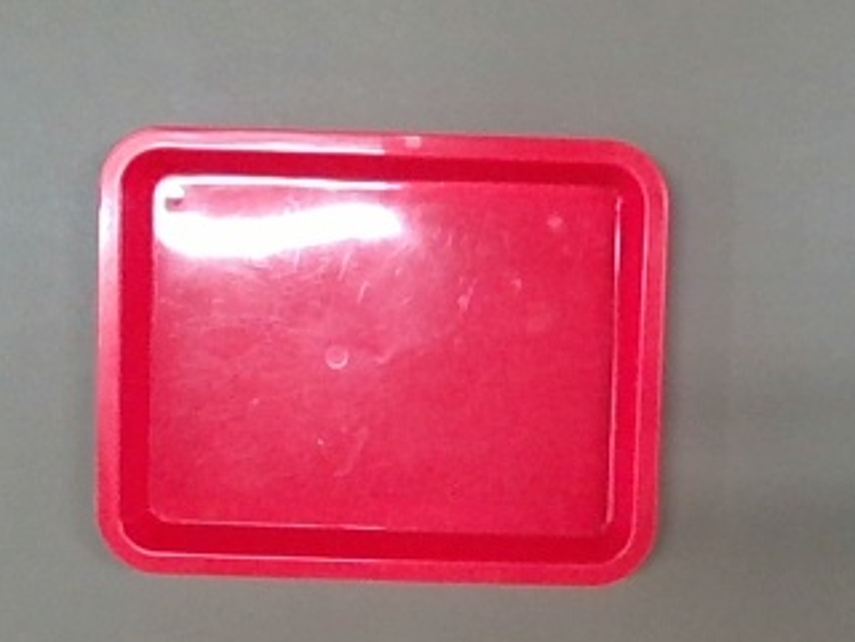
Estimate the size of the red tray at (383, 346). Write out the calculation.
Physical size: about 33.2 cm
Edge pixels: (99, 349), (660, 364)
Size in the image = sqrt((660 - 99)^2 + (364 - 349)^2) = 561 px
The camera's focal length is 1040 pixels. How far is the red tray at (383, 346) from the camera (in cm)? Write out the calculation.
Distance = focal length * physical size / size in the image = 1040 * 33.2 / 561 = 61.5 cm
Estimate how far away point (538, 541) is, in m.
0.643
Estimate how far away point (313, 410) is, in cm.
64.1
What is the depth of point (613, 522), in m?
0.639
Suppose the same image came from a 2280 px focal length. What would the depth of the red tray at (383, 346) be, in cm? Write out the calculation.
Distance = focal length * physical size / size in the image = 2280 * 33.2 / 561 = 134.9 cm
